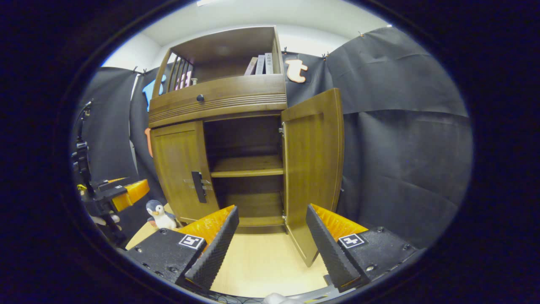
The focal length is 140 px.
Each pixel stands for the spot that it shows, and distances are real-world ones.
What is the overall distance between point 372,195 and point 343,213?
1.449 feet

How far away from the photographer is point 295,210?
352mm

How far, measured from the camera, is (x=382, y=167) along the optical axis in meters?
0.588

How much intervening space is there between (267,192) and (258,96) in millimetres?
640

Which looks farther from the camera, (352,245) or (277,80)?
(277,80)

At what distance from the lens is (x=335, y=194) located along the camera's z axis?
165 mm

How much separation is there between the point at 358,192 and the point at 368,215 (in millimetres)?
219

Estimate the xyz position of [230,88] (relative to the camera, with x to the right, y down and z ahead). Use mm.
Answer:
(-123, -232, 355)

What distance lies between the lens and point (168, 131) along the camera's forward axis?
369 millimetres

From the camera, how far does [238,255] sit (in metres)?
0.391

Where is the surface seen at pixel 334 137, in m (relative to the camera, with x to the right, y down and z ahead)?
(0.082, -0.027, 0.159)

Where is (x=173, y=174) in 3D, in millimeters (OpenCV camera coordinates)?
(-374, 83, 413)

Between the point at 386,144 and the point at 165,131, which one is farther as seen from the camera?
the point at 386,144

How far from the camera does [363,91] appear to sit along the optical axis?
0.606m

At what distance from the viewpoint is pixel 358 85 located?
63.0cm

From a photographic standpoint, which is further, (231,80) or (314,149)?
(231,80)

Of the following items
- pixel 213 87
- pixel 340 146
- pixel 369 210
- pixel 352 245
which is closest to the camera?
pixel 352 245

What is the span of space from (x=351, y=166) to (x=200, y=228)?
41.40 inches

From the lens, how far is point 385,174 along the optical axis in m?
0.558

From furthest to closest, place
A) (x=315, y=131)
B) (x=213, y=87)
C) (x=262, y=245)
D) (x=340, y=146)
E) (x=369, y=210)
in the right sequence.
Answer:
1. (x=369, y=210)
2. (x=262, y=245)
3. (x=213, y=87)
4. (x=315, y=131)
5. (x=340, y=146)

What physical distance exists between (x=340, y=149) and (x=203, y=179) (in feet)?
1.422

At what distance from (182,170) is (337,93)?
51.0 centimetres

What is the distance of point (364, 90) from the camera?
593 mm
